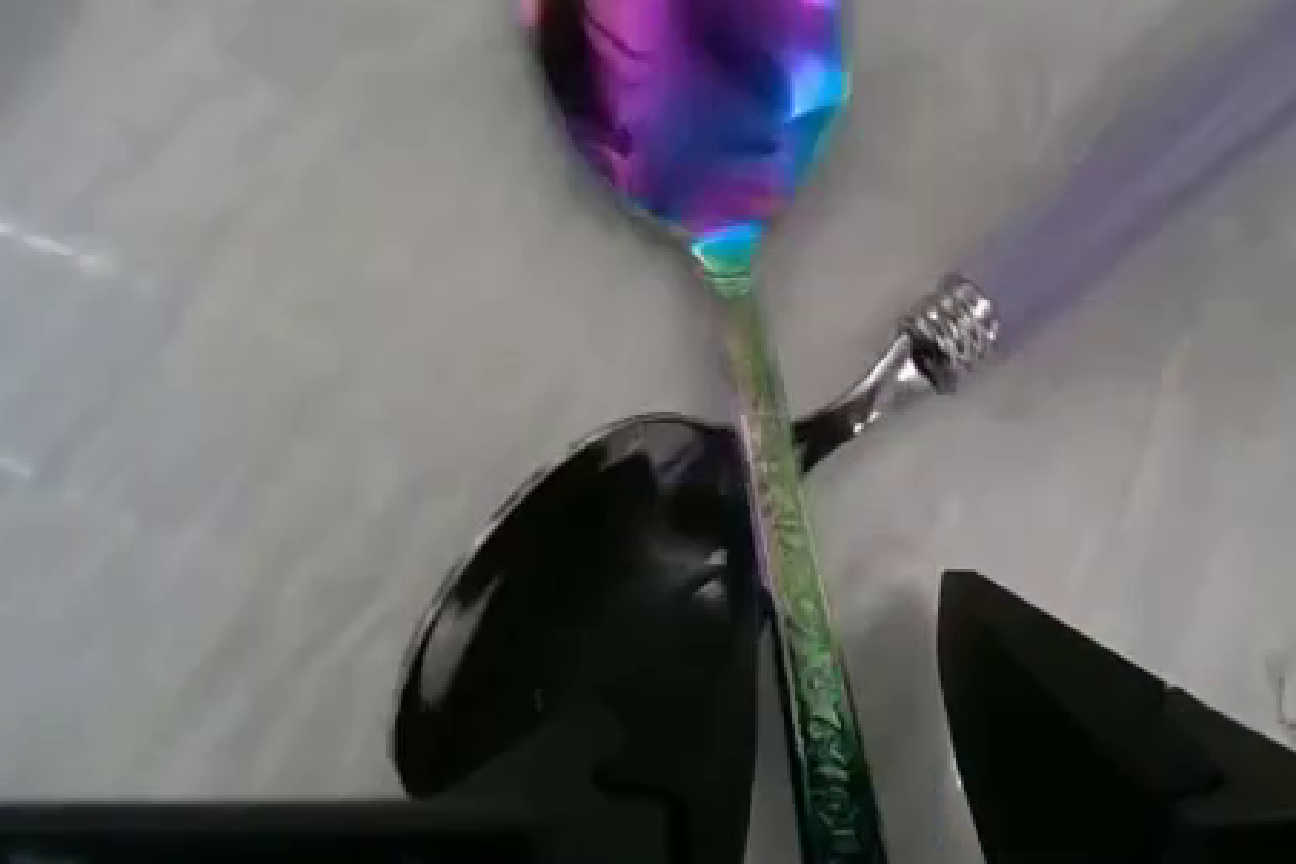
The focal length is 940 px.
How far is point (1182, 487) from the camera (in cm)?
11.8
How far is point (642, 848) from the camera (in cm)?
6.2
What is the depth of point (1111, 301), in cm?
12.1
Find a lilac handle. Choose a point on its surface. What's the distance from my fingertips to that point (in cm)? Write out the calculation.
Where the fingertips would meet: pixel (851, 615), depth ~ 10.9 cm
Lilac handle: pixel (1171, 147), depth ~ 12.3 cm
Ahead = object depth - fingertip depth = 12.3 - 10.9 = 1.4 cm
Right of the fingertips ~ 4.4 cm
Down from the fingertips ~ -5.9 cm
Straight-line distance = sqrt(ahead**2 + right**2 + down**2) = sqrt(1.4**2 + 4.4**2 + (-5.9)**2) = 7.5 cm
